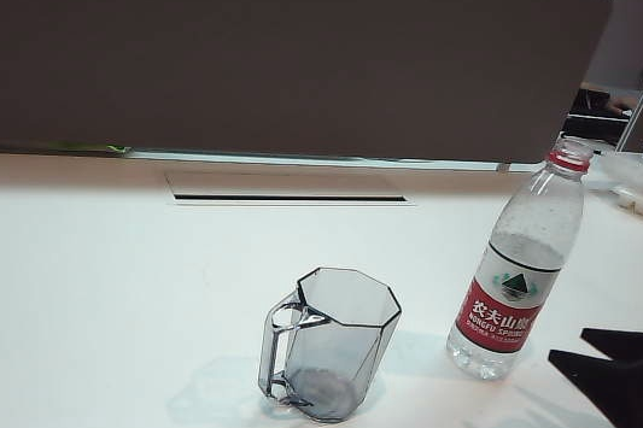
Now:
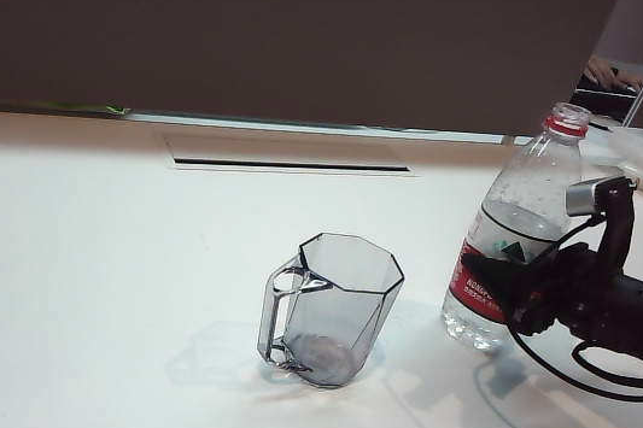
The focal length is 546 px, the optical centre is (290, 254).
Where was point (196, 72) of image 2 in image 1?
[194, 111]
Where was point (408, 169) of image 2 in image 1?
[405, 198]
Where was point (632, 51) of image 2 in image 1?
[622, 76]
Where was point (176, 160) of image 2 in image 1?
[177, 197]
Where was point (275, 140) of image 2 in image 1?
[273, 173]
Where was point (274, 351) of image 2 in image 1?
[275, 386]
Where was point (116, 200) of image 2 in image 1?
[117, 238]
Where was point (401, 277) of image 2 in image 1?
[398, 310]
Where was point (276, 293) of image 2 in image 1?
[275, 329]
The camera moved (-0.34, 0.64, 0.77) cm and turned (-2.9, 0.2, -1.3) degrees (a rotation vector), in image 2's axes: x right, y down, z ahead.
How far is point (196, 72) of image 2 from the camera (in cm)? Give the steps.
Match in image 1: (194, 111)
Lens distortion: small
With the camera's turn undone = (194, 111) rotated by (2.9, -0.2, 1.3) degrees = (194, 79)
Disparity in y = 79 - 72 = 7 px, too small to triangulate
Estimated depth ~ 80.4 cm
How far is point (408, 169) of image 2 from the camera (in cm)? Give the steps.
Match in image 1: (405, 198)
Lens distortion: small
With the camera's turn undone = (405, 198) rotated by (2.9, -0.2, 1.3) degrees = (405, 173)
Disparity in y = 173 - 169 = 4 px, too small to triangulate
Estimated depth ~ 88.5 cm
